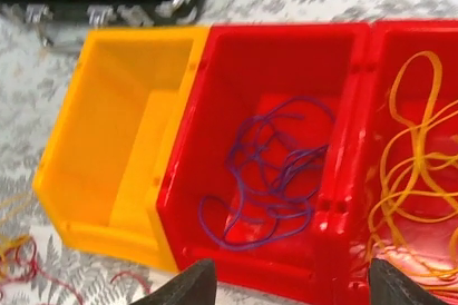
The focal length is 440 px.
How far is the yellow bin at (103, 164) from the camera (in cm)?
35.0
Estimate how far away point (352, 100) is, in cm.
26.2
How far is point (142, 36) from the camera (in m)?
0.340
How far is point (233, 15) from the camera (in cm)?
41.9
